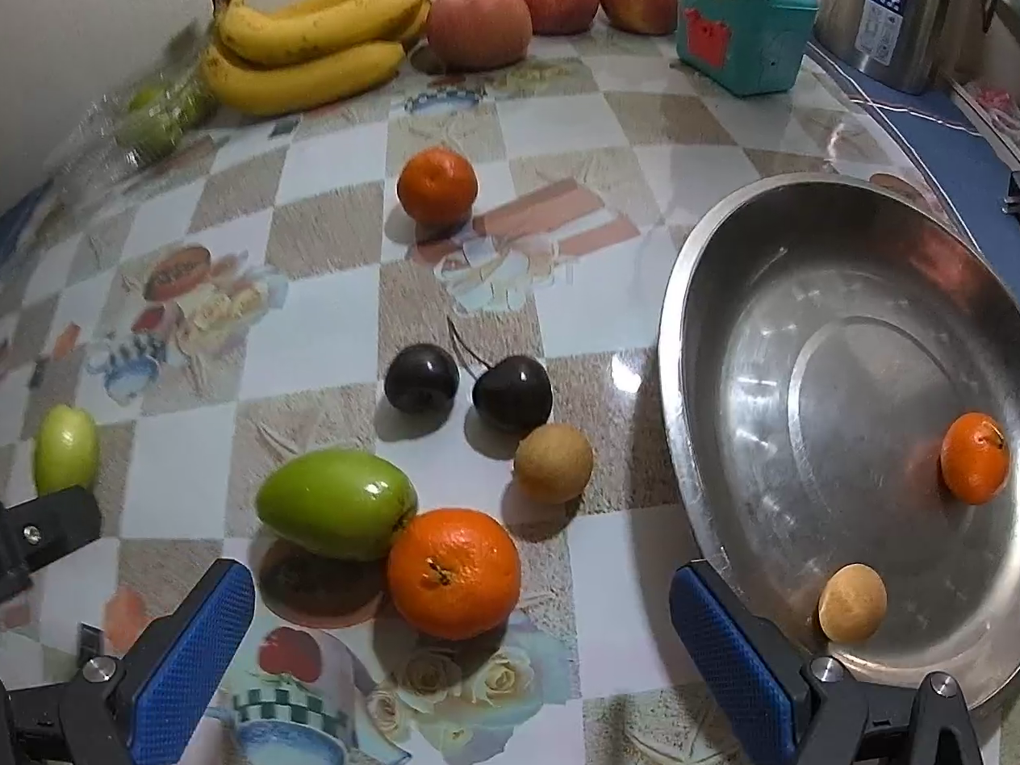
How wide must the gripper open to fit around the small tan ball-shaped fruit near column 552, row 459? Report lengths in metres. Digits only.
0.025
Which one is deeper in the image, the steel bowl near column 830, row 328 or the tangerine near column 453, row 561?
steel bowl
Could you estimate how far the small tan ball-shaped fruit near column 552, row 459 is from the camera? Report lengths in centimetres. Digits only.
14.8
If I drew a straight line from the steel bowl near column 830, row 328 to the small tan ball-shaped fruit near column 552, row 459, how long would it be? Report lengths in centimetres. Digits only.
14.5
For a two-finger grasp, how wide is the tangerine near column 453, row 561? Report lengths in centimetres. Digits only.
3.8
